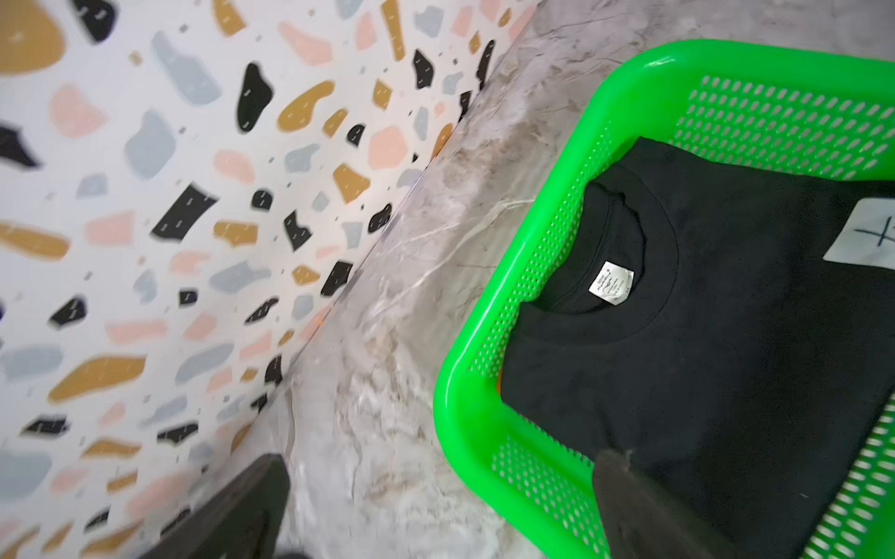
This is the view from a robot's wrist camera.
For alignment with the black t-shirt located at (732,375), would you move the gripper left or right?
right

Does the TCP fall short of the black t-shirt after 230 millimetres along its heading?
No

